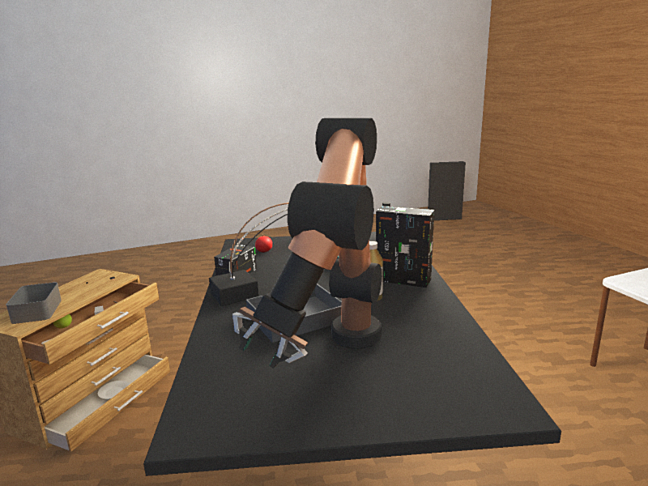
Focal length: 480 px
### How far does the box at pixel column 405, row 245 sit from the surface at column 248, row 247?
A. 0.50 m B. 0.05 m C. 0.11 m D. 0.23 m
A. 0.50 m

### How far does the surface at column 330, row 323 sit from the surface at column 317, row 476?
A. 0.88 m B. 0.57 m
A. 0.88 m

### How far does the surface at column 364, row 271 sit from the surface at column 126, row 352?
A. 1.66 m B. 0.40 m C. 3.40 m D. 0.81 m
A. 1.66 m

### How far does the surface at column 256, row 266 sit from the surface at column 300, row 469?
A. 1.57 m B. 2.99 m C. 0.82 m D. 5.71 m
C. 0.82 m

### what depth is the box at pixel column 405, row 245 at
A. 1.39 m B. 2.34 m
A. 1.39 m

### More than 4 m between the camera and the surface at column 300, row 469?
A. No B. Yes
A. No

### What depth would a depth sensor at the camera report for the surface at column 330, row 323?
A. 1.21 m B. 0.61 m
A. 1.21 m

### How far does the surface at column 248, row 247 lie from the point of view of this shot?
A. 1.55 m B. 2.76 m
A. 1.55 m

